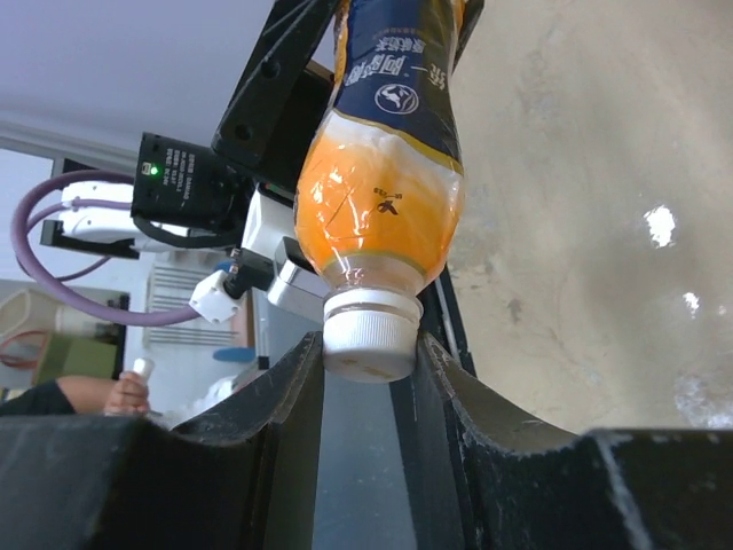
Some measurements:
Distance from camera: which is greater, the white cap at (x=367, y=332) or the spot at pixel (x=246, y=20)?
spot at pixel (x=246, y=20)
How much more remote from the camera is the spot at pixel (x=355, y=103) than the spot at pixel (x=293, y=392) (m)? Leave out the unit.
0.070
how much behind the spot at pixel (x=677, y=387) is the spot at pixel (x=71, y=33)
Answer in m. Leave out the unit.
0.253
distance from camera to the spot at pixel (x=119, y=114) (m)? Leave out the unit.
0.678
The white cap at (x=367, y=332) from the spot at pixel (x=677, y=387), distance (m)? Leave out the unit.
0.282
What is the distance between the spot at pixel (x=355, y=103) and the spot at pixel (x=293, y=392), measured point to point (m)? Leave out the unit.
0.112
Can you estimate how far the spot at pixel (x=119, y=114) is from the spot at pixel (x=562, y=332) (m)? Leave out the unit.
0.691
